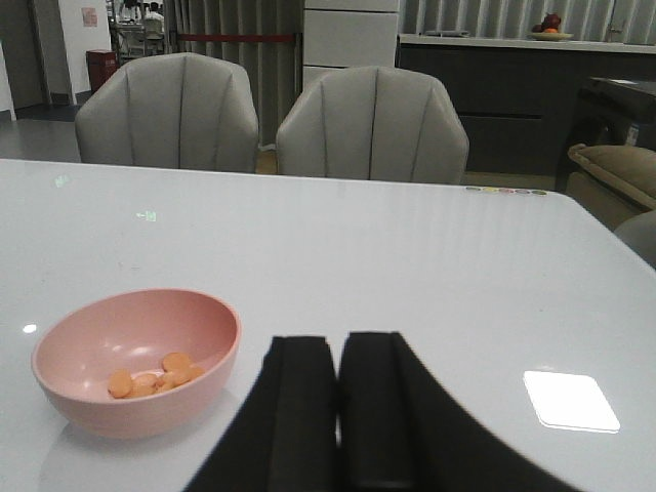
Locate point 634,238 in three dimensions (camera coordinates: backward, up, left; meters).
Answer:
(-0.793, -0.007, -0.482)

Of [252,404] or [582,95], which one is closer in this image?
[252,404]

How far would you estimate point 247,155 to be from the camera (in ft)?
4.156

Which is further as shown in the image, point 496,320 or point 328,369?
point 496,320

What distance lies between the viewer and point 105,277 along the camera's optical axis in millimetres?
547

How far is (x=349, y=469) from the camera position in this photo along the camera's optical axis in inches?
3.13

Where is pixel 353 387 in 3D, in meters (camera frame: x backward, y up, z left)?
(-0.098, -0.030, -0.005)

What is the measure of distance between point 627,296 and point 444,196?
1.123 ft

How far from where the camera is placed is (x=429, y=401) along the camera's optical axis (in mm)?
86

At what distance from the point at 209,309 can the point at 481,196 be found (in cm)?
58.0

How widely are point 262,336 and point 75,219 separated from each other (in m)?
0.384

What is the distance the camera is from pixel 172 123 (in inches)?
54.09

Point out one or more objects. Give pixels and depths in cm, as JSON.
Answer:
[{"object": "ham", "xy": [154, 375], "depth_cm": 38.5}]

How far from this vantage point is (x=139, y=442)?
33.9 cm

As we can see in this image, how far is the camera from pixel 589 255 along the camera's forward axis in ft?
2.123

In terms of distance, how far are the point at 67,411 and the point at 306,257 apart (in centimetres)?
34.0

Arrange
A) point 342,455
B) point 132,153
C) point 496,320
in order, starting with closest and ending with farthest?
point 342,455, point 496,320, point 132,153

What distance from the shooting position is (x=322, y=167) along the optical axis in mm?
1296
